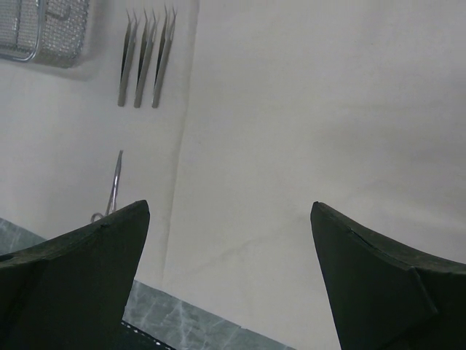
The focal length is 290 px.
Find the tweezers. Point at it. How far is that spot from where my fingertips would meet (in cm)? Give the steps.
Where the fingertips would meet: pixel (228, 209), depth ≈ 14.9 cm
Tweezers: pixel (132, 29), depth ≈ 36.2 cm
Forward = object depth − fingertip depth = 36.2 − 14.9 = 21.3 cm
Right of the fingertips ≈ -13.1 cm
Down from the fingertips ≈ -20.2 cm
Distance = √(forward² + right² + down²) = √(21.3² + (-13.1)² + (-20.2)²) = 32.1 cm
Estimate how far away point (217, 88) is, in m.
0.320
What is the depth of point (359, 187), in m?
0.268
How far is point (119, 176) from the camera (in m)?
0.385
